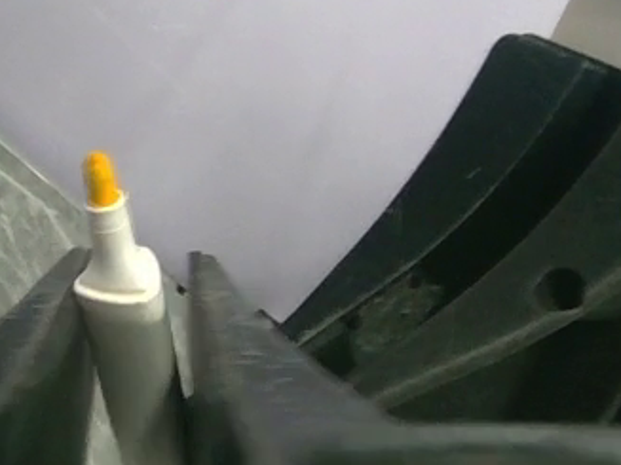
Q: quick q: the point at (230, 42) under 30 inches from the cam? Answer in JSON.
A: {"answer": true}
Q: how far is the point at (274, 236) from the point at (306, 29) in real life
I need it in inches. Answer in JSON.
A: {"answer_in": 7.2}
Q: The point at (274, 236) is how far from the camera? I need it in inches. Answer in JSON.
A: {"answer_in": 28.2}
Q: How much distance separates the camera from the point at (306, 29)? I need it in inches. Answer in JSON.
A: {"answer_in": 24.9}
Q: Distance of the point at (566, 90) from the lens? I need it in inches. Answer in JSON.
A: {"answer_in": 6.7}
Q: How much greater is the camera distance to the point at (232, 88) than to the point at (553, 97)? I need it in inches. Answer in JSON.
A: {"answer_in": 19.1}
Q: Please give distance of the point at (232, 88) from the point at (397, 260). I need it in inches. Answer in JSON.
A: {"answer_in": 20.1}
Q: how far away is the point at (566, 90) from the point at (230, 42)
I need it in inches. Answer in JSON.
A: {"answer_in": 19.5}
